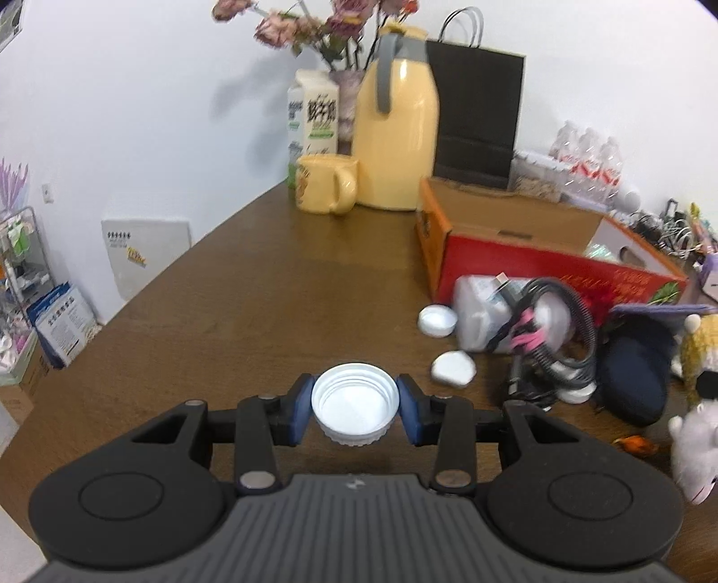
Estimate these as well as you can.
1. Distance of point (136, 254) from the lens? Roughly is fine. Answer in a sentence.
The camera sees point (136, 254) at a depth of 0.97 m.
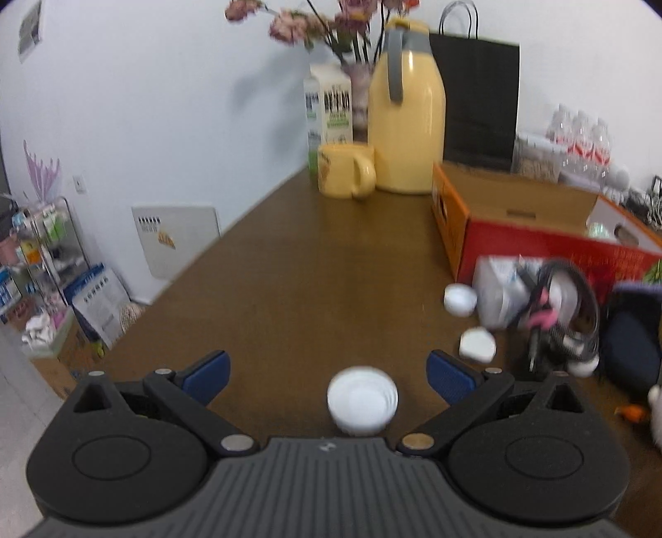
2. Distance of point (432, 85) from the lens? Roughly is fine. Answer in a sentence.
The camera sees point (432, 85) at a depth of 0.42 m.
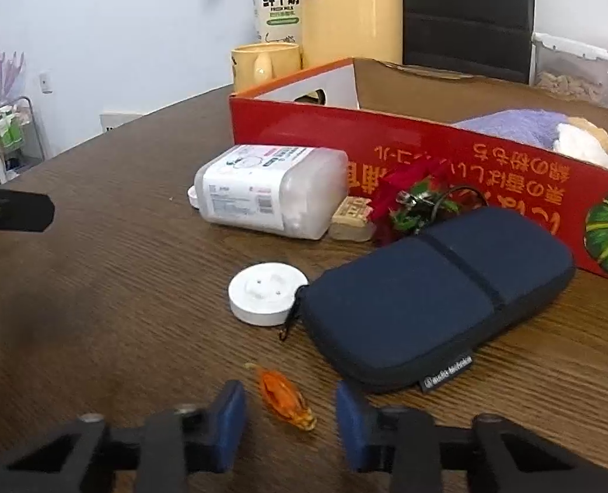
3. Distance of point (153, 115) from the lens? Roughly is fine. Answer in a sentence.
The camera sees point (153, 115) at a depth of 0.58 m.
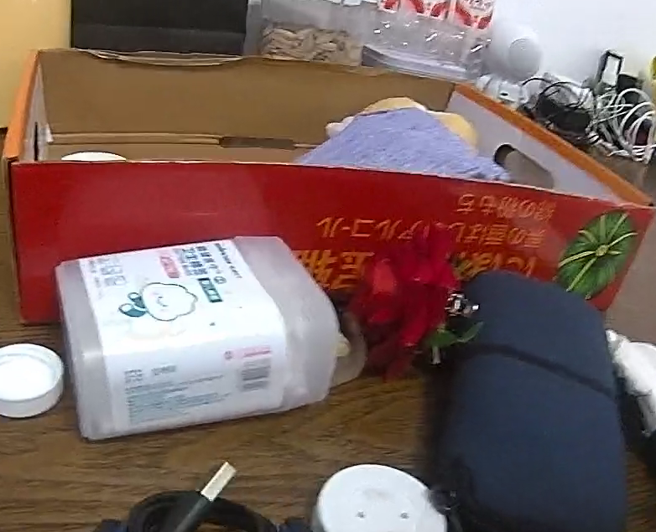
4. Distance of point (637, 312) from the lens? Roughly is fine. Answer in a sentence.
The camera sees point (637, 312) at a depth of 0.37 m.
